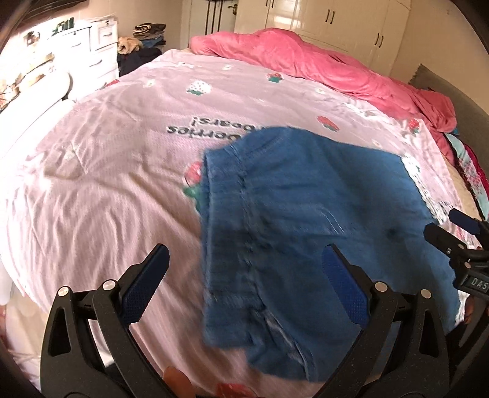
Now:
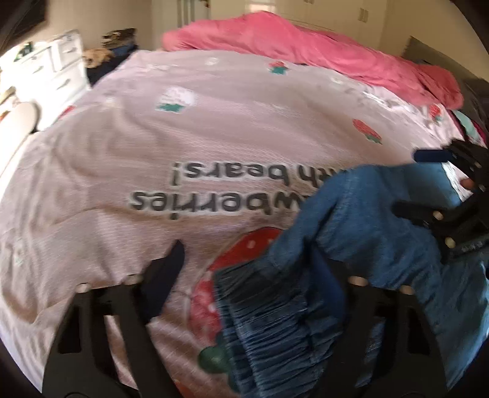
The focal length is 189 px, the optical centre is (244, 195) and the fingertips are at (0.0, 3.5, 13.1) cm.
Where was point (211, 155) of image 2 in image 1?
[215, 116]
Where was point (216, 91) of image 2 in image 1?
[225, 87]
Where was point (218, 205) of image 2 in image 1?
[214, 135]
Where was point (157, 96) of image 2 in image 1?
[186, 84]
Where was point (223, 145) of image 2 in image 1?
[222, 113]
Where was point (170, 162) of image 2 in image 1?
[192, 116]
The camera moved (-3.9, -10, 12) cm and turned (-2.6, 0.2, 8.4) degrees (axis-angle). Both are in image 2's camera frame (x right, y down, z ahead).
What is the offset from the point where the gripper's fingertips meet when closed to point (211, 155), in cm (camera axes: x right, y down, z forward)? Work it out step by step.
Same point in image 1: (215, 116)
Lens distortion: too large to triangulate
Estimated depth ~ 17.1 cm
Right of the camera = (x - centre x) * depth / focal length = (211 - 244) * 17.1 / 189 = -3.0 cm
Down from the camera = (y - centre y) * depth / focal length = (155 - 195) * 17.1 / 189 = -3.6 cm
Offset = (right, down, depth) - fingertips = (-3.0, -3.6, 17.1) - (0.0, 3.5, 13.1) = (-3.0, -7.1, 4.0) cm
Between the fingers? no
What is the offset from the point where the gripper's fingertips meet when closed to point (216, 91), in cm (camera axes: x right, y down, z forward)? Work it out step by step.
Same point in image 1: (225, 87)
Lens distortion: too large to triangulate
Estimated depth ~ 25.3 cm
Right of the camera ~ -4.2 cm
Down from the camera ~ -15.6 cm
Offset = (right, down, depth) - fingertips = (-4.2, -15.6, 25.3) - (0.0, 3.5, 13.1) = (-4.2, -19.1, 12.2) cm
Between the fingers? no
